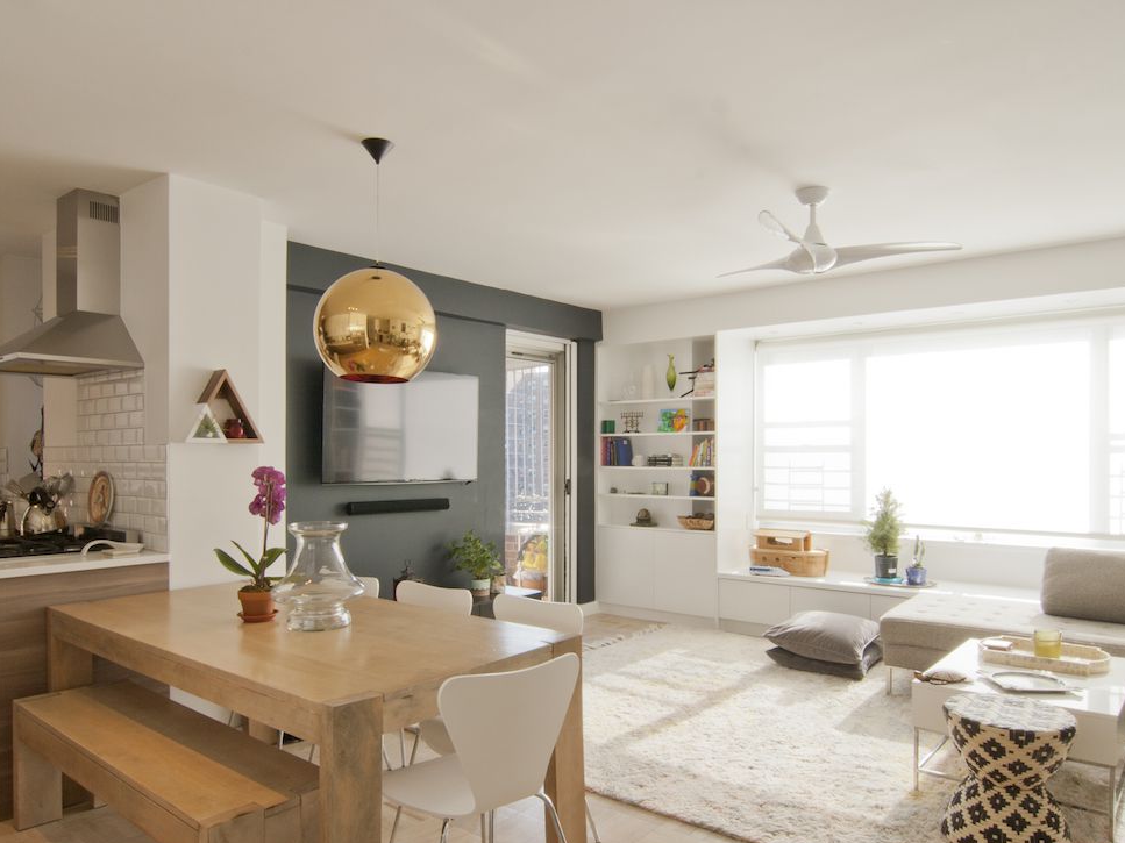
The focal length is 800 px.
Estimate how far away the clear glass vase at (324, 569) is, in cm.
253.3
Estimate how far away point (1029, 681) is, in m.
3.12
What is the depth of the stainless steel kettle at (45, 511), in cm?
376.1
